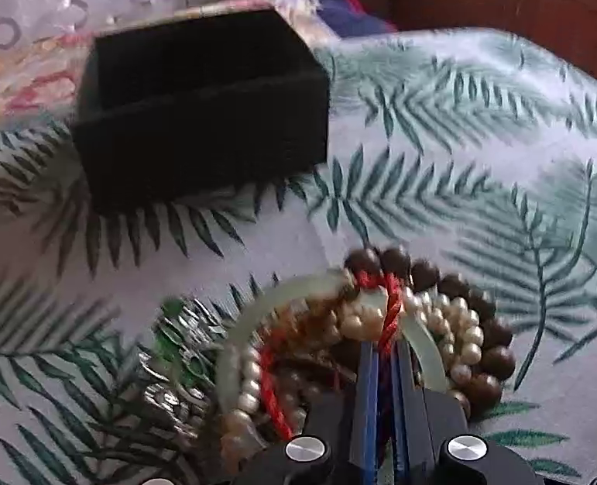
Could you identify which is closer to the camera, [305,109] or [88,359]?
[88,359]

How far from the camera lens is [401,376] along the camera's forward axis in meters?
0.100

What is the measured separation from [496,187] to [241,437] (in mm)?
195

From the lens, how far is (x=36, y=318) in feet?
0.626

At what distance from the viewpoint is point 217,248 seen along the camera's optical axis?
218 mm

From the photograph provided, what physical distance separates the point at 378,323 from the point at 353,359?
0.014 meters

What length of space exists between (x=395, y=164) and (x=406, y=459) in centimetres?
20.5

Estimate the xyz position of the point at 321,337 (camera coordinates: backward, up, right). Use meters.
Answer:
(-0.146, -0.029, 0.007)

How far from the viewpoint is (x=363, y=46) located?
1.271ft

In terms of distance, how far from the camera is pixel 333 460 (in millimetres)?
78

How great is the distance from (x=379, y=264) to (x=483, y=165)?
0.116 m

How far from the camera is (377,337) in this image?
0.458 feet

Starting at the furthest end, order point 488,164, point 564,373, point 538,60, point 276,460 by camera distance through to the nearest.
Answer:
1. point 538,60
2. point 488,164
3. point 564,373
4. point 276,460

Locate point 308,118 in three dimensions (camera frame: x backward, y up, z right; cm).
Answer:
(-23.3, 6.1, 0.4)

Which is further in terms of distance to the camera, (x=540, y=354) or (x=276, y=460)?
(x=540, y=354)

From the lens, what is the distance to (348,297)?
0.145m

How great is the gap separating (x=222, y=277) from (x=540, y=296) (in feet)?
0.463

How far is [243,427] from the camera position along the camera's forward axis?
0.124 meters

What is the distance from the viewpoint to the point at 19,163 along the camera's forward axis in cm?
27.8

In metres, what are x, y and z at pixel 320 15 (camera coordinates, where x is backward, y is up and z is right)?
(-1.239, 0.636, 0.042)

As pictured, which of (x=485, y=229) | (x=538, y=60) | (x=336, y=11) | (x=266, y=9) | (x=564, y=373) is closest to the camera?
(x=564, y=373)

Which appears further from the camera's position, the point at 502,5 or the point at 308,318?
the point at 502,5

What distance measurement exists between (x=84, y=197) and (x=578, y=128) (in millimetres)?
332
